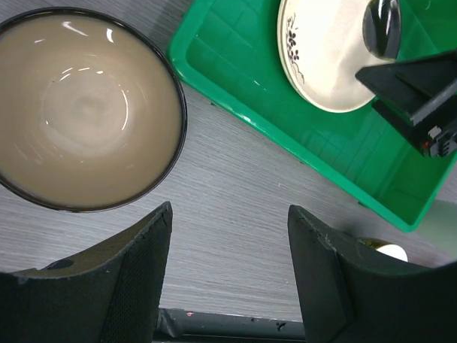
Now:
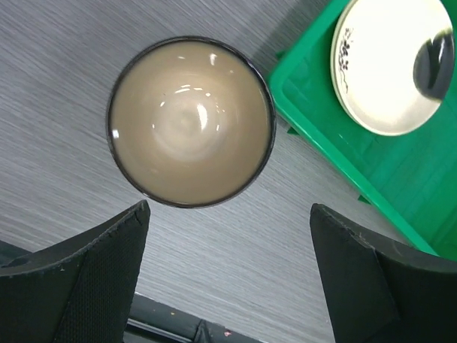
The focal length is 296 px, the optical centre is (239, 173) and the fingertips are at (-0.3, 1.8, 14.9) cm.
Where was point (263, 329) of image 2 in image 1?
[224, 303]
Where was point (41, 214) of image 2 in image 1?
out of view
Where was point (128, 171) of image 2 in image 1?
[13, 179]
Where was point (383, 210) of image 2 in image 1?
[323, 173]
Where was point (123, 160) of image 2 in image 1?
[5, 168]
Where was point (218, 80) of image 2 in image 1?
[115, 58]
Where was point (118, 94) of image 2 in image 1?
out of view
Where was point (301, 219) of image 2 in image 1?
[244, 191]
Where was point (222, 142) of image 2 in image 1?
[136, 127]
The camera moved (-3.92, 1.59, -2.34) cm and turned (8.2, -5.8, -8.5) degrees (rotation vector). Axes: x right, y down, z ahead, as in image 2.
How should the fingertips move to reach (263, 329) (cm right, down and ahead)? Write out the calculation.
In image 1: (224, 303)
Lens distortion: small
With the camera's turn undone = (224, 303) rotated by (-8.2, 5.8, 8.5) degrees = (230, 355)
Disparity in x = 230 - 263 = -33 px
Pixels from centre = 230 - 239 = -9 px
Depth = (focal length × move right - pixels from centre × move ahead) / disparity = (296 × (-3.92) - (-9) × (-2.34)) / (-33) = (-1160.32 - 21.06) / (-33) = -1181.38 / (-33) = 35.8 cm
Right of the camera = (x - centre x) × depth / focal length = (263 - 239) × 35.8 / 296 = 2.9 cm
Down from the camera = (y - centre y) × depth / focal length = (329 - 173) × 35.8 / 296 = 18.9 cm
From the fingertips = (right, down, depth) - fingertips = (2.9, 18.9, 35.8) - (-0.3, 1.8, 14.9) = (3.2, 17.1, 20.9) cm
Would the fingertips close on that exact spot? no
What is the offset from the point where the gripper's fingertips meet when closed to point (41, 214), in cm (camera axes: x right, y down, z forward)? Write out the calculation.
In image 1: out of view, so can't triangulate
Depth ≈ 25.3 cm
Right of the camera ≈ -17.2 cm
Down from the camera ≈ 3.5 cm
From the fingertips = (right, down, depth) - fingertips = (-17.2, 3.5, 25.3) - (-0.3, 1.8, 14.9) = (-16.9, 1.7, 10.4) cm
Would the fingertips close on that exact spot? no
